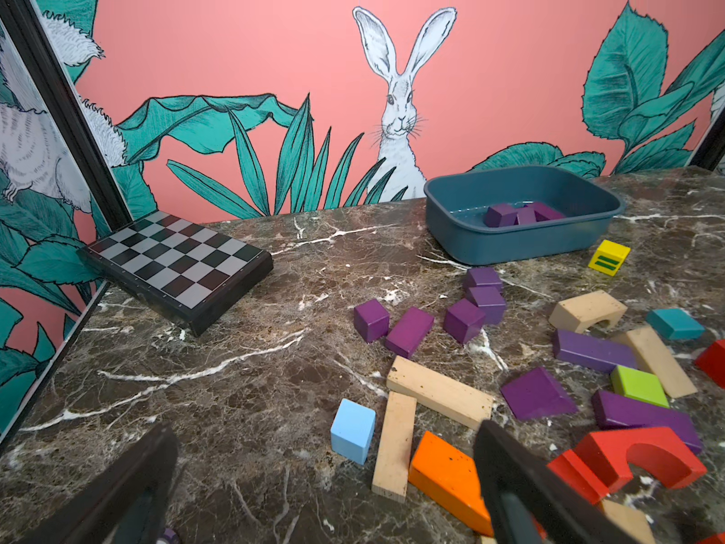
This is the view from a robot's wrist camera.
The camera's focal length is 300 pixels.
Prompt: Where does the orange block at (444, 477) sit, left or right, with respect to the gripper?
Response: Right

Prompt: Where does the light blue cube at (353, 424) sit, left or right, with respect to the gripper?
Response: Right

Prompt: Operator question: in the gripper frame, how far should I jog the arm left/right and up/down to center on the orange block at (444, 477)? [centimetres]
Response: 8.5 centimetres right / 13.2 centimetres down

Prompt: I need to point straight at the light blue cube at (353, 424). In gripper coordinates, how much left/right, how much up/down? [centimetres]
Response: 2.4 centimetres right / 12.7 centimetres down

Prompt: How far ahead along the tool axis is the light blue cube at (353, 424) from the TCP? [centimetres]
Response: 10.0 centimetres

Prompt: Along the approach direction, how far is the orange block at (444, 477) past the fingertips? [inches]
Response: 2.5 inches

